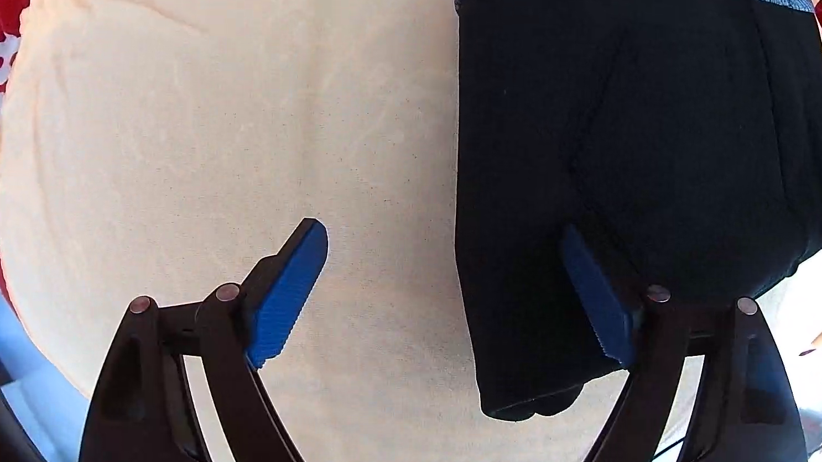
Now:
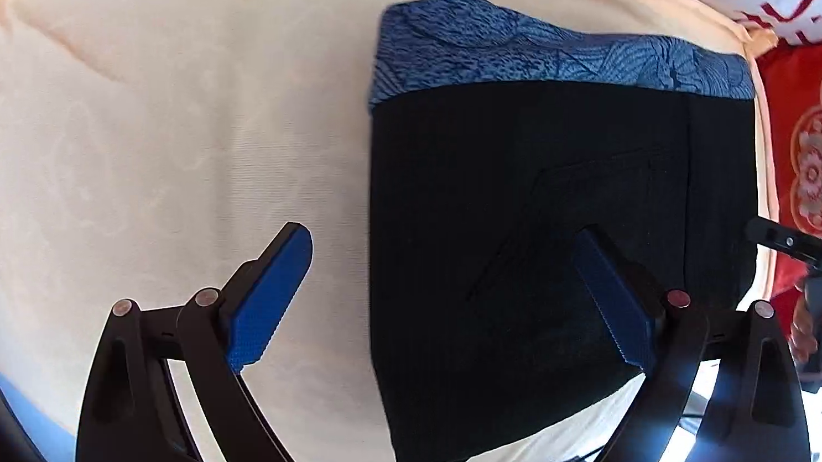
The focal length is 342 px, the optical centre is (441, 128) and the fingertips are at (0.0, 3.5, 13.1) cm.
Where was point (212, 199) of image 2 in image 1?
[297, 133]
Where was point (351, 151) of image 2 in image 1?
[439, 73]
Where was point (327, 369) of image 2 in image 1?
[406, 316]
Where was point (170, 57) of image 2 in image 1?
[258, 15]
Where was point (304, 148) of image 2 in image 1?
[392, 76]
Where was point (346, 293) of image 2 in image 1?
[434, 220]
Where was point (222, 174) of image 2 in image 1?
[308, 110]
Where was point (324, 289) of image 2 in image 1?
[410, 217]
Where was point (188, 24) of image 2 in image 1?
out of view
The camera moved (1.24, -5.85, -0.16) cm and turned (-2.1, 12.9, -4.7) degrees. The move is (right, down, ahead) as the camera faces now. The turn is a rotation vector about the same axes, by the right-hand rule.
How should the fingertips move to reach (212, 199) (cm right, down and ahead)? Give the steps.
Match in image 1: (297, 133)
Lens distortion: too large to triangulate
Depth by eye ~ 16.7 cm
Right of the camera ~ -13.6 cm
Down from the camera ~ 4.2 cm
From the fingertips = (right, down, depth) - fingertips = (-13.6, 4.2, 16.7) - (0.0, 3.5, 13.1) = (-13.6, 0.7, 3.6) cm
Between the fingers? no
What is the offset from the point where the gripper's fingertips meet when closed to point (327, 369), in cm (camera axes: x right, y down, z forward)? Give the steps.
Match in image 1: (406, 316)
Lens distortion: too large to triangulate
Depth by eye ~ 17.7 cm
Right of the camera ~ -7.6 cm
Down from the camera ~ 16.2 cm
From the fingertips = (right, down, depth) - fingertips = (-7.6, 16.2, 17.7) - (0.0, 3.5, 13.1) = (-7.6, 12.7, 4.6) cm
Between the fingers? no
